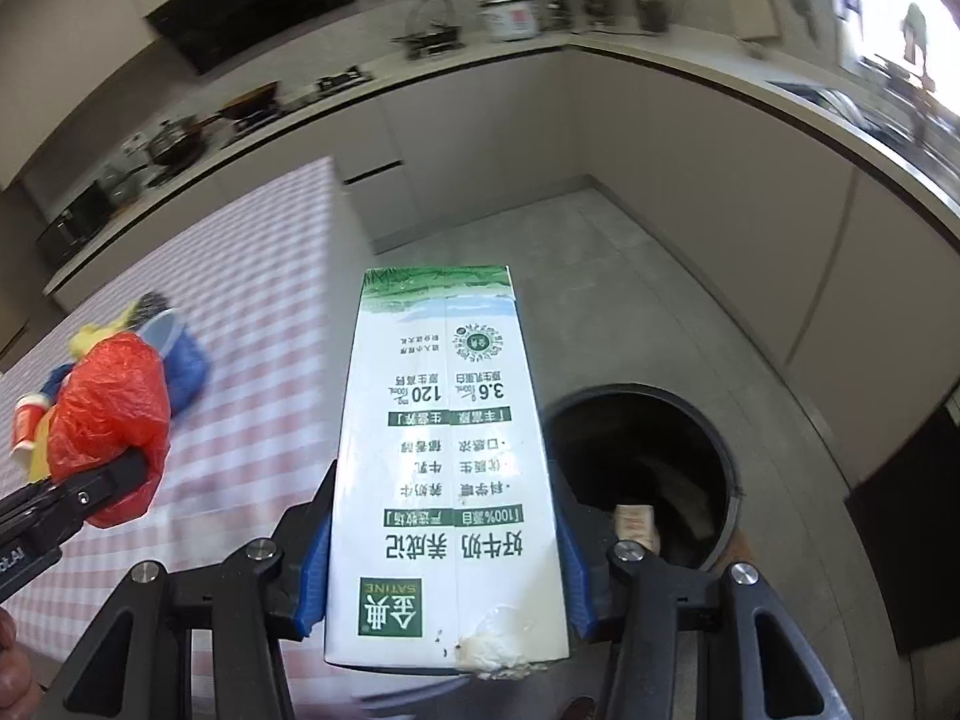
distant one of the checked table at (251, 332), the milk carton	checked table
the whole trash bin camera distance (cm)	31.9
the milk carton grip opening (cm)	4.9
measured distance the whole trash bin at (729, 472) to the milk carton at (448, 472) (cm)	37.1
